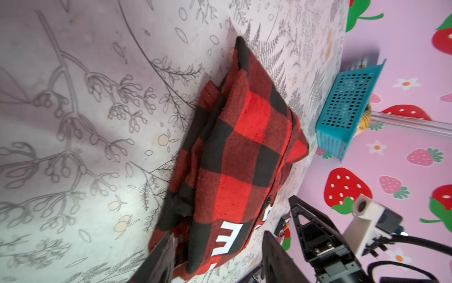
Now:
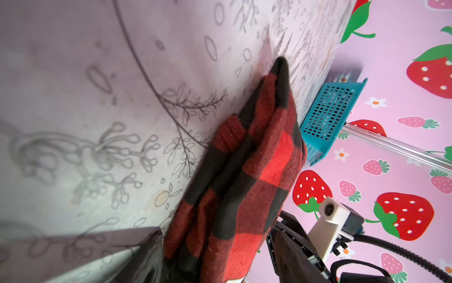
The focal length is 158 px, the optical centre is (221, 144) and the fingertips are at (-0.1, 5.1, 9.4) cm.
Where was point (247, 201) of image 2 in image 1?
[231, 151]
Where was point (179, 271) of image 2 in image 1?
[179, 196]
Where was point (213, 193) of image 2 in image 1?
[200, 140]
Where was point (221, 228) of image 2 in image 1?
[206, 162]
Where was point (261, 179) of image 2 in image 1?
[241, 132]
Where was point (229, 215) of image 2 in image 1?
[211, 153]
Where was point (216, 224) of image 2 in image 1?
[202, 159]
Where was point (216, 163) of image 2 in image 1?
[203, 120]
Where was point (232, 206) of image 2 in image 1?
[212, 145]
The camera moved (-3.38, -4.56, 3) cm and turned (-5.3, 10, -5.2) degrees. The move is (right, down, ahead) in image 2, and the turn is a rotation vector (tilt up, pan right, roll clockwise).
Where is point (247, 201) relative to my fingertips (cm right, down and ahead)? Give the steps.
In image 1: (231, 151)
Lens distortion: small
Without the rotation = (231, 151) rotated by (5.3, -10, 5.2) degrees = (203, 136)
Parallax in y = 136 − 201 = -65 px
Pixels from centre = 136 − 144 = -8 px
Depth = (focal length × move down − pixels from centre × move ahead) / parallax = (158 × (-4.56) − (-8) × 3) / (-65) = (-720.48 − (-24)) / (-65) = -696.48 / (-65) = 10.7 cm
Right of the camera ≈ 1.8 cm
Down from the camera ≈ 3.5 cm
Offset = (right, down, depth) − fingertips = (1.8, 3.5, 10.7) − (-0.1, 5.1, 9.4) = (1.9, -1.6, 1.3) cm
Between the fingers? no
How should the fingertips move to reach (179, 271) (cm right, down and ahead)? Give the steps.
In image 1: (179, 196)
Lens distortion: small
Without the rotation = (179, 196) rotated by (5.3, -10, 5.2) degrees = (145, 178)
Parallax in y = 178 − 271 = -93 px
Pixels from centre = 178 − 144 = 34 px
Depth = (focal length × move down − pixels from centre × move ahead) / parallax = (158 × (-4.56) − 34 × 3) / (-93) = (-720.48 − 102) / (-93) = -822.48 / (-93) = 8.8 cm
Right of the camera ≈ -2.3 cm
Down from the camera ≈ 6.6 cm
Offset = (right, down, depth) − fingertips = (-2.3, 6.6, 8.8) − (-0.1, 5.1, 9.4) = (-2.2, 1.5, -0.6) cm
Between the fingers? maybe
